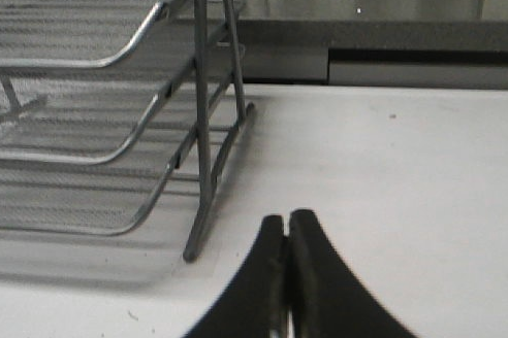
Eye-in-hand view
The forward offset of the rack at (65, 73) from the gripper's fingertips along the gripper's pointing direction is 8.4in.
For the fingers to line up with the rack, the hand should shift 5.6in to the left.
